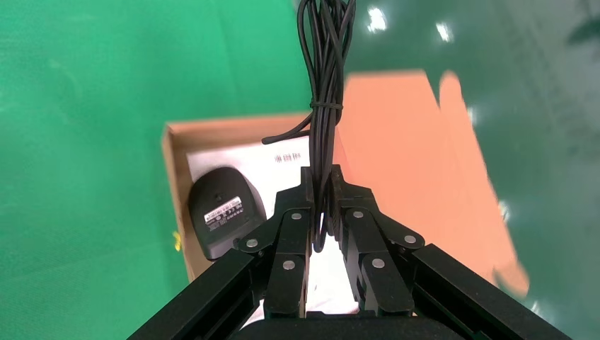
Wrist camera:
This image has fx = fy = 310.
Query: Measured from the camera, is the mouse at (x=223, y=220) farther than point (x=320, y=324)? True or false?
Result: True.
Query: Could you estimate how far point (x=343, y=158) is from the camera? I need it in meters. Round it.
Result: 0.32 meters.
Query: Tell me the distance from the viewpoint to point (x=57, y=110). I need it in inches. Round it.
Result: 11 inches.
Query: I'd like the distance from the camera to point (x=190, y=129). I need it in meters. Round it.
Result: 0.29 meters.
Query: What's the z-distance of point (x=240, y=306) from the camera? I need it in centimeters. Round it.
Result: 9 centimeters.
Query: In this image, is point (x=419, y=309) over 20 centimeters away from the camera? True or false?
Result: False.
